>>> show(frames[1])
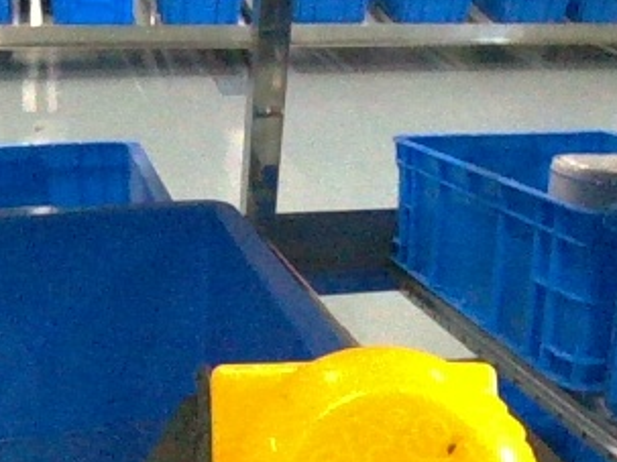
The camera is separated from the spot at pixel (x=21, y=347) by 555 mm.
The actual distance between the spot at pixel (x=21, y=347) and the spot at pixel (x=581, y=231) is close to 448 mm.
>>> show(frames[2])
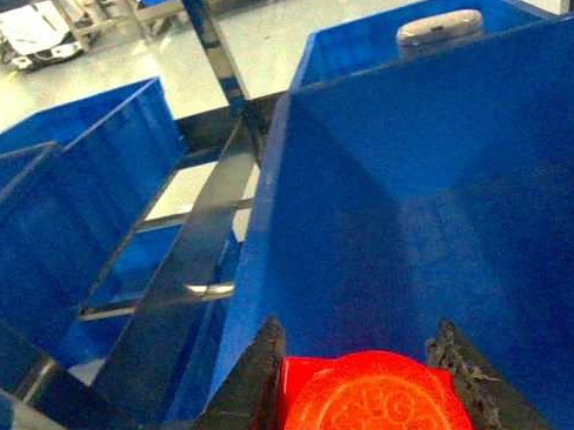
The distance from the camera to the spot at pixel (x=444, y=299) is 443 mm.
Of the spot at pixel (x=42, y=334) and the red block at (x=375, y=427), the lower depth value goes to the red block at (x=375, y=427).
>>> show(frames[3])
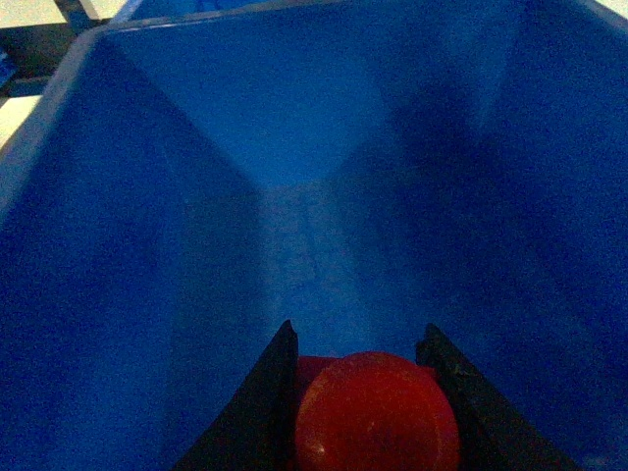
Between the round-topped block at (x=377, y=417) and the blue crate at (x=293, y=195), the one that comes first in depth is the round-topped block.
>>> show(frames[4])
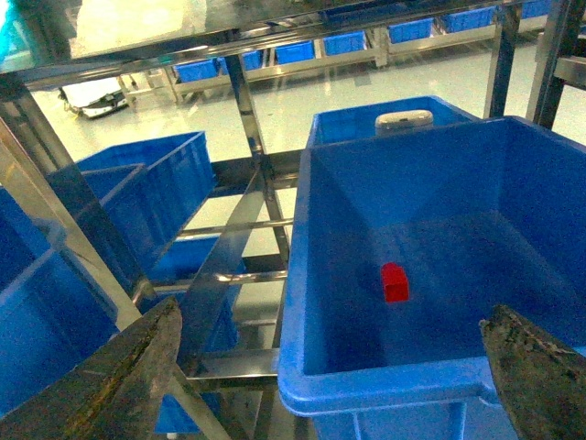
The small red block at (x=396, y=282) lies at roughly 501 mm from the camera.
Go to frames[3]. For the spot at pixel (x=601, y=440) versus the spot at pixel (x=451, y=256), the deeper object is the spot at pixel (x=451, y=256).
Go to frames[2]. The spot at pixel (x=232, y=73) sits 935 mm from the camera.
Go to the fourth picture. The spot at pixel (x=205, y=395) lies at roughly 520 mm from the camera.
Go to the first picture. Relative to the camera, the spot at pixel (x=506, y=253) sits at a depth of 809 mm.
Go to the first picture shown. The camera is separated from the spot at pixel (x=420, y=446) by 68 mm.
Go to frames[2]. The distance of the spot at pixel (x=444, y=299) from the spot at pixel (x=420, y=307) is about 24 mm.
